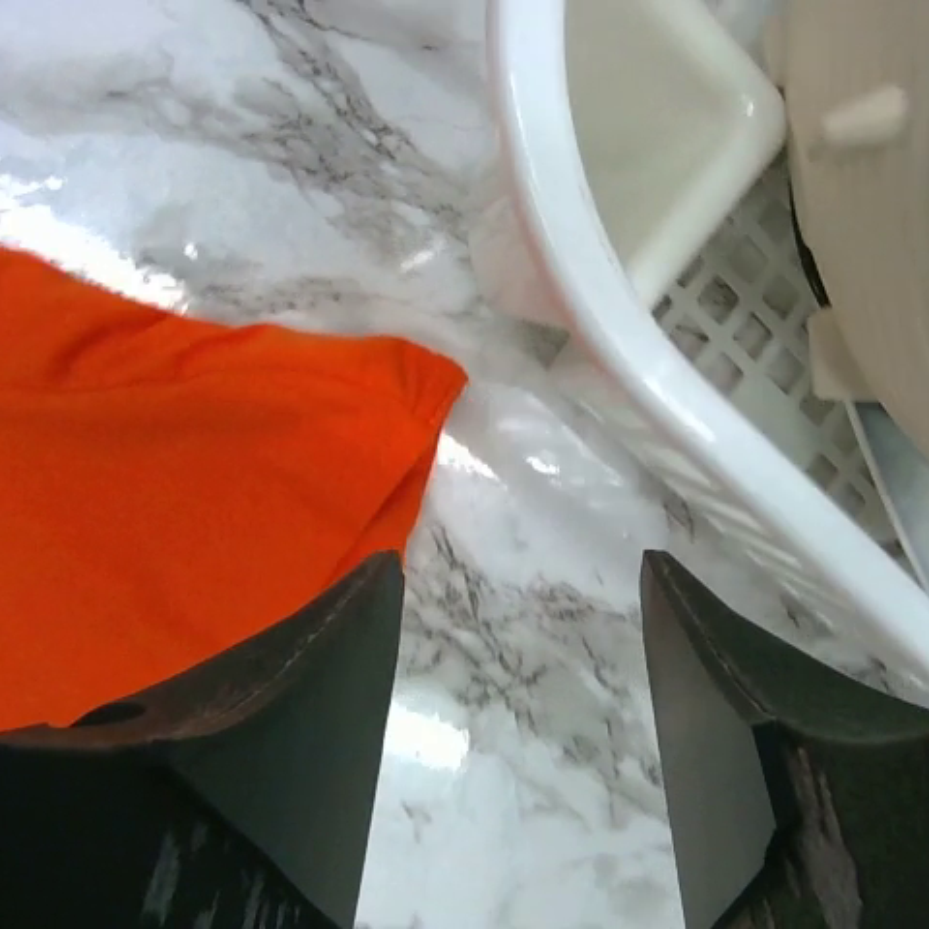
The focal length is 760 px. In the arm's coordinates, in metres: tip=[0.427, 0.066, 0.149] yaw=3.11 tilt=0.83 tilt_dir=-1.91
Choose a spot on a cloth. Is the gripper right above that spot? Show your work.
Cloth: at (151, 482)
Where the gripper would land: (420, 493)
Offset right in the image ~ -0.088 m
Offset up in the image ~ 0.007 m
Image right, in the arm's axes = (cos(yaw), sin(yaw)) = (cos(3.11), sin(3.11)) = (-1.000, 0.032)
Image up, in the arm's axes = (-sin(yaw), cos(yaw)) = (-0.032, -1.000)
Move = offset right * image right + offset up * image up = -0.088 * (-1.000, 0.032) + 0.007 * (-0.032, -1.000) = (0.088, -0.010) m
New position = tip + move = (0.427, 0.066) + (0.088, -0.010) = (0.515, 0.056) m
Length of the move = sqrt(0.088**2 + (-0.010)**2) = 0.089 m
Lined up (within 0.02 m)? 0.089 >= 0.02, so no
